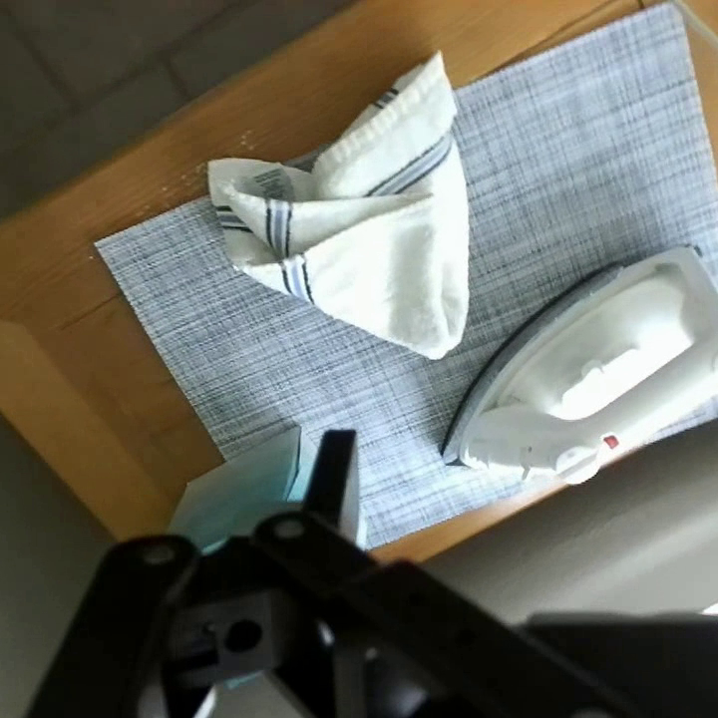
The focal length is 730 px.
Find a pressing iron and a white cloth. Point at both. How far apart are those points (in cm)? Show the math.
Pressing iron: at (634, 347), depth: about 52.8 cm
White cloth: at (346, 232), depth: about 47.9 cm
Offset in the image plane: about 21.6 cm
Depth offset = 52.8 - 47.9 = 4.9 cm
Total distance = sqrt(offset in the image plane^2 + depth offset^2) = sqrt(21.6^2 + 4.9^2) = 22.1 cm
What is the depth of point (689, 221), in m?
0.554
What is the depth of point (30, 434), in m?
0.593
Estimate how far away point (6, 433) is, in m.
0.969
